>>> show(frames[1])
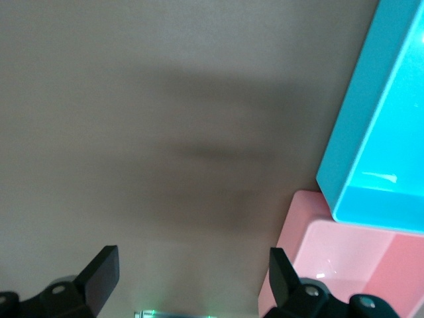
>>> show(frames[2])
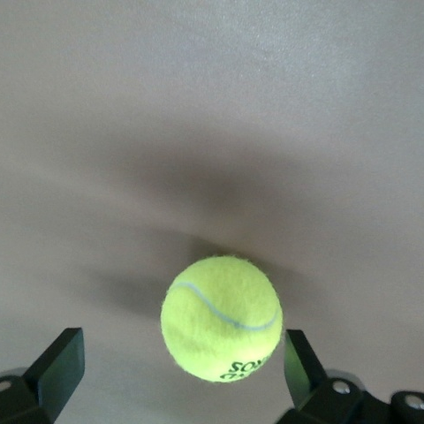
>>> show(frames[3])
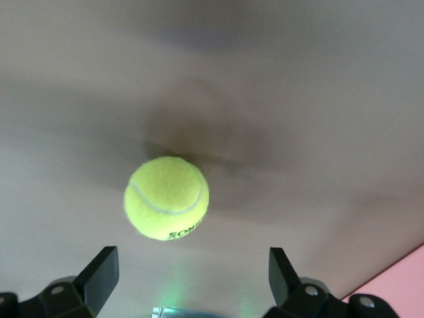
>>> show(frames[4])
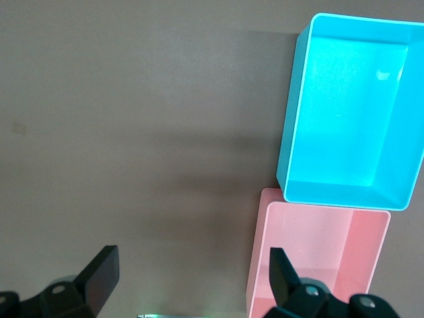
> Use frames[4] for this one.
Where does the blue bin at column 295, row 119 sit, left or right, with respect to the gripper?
That's right.
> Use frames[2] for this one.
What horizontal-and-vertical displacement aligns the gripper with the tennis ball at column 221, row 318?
Jog 1.6 centimetres to the right and 0.8 centimetres up.
